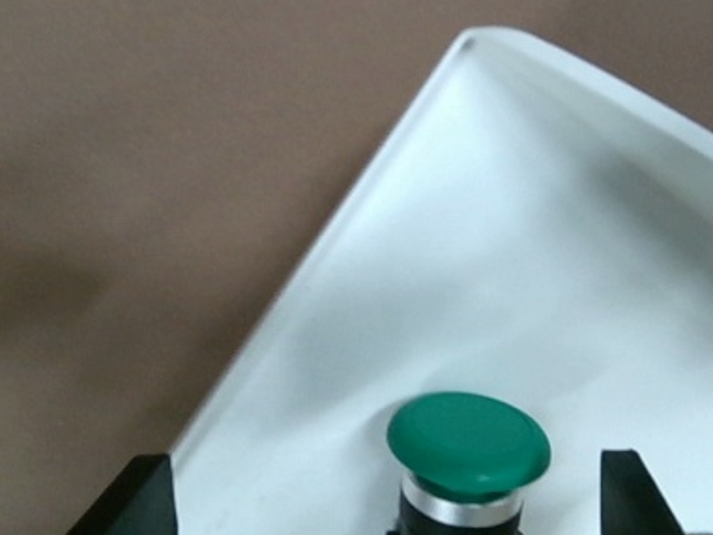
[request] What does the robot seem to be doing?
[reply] It seems to be reaching for the green button, perhaps to press it or pick it up.
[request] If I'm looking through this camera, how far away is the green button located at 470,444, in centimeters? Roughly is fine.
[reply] 16 cm.
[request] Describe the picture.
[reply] A green round push button with a silver collar and black base is in a white tray on a brown surface, with dark gripper fingertips at the bottom edge.
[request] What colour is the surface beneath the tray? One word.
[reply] Brown
